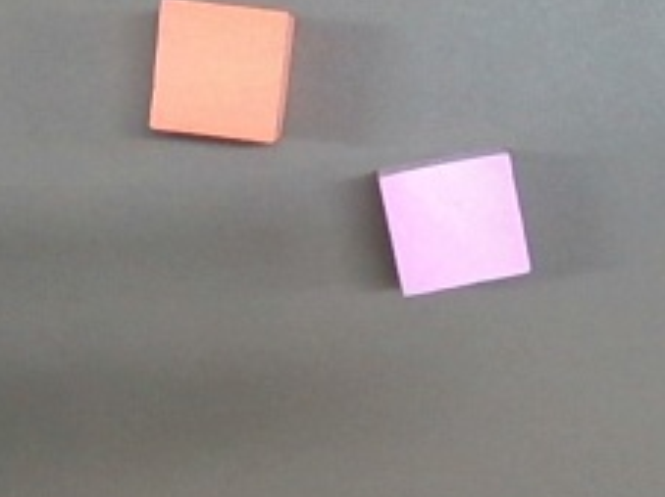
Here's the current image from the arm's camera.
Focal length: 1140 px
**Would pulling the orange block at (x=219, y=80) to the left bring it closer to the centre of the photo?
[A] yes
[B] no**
[B]

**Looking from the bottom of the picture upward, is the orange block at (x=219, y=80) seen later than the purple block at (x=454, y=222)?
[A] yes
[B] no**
[A]

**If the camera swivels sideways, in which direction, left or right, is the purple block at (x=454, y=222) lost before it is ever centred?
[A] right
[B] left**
[B]

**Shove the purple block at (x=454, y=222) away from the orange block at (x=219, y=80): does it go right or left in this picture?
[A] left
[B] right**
[B]

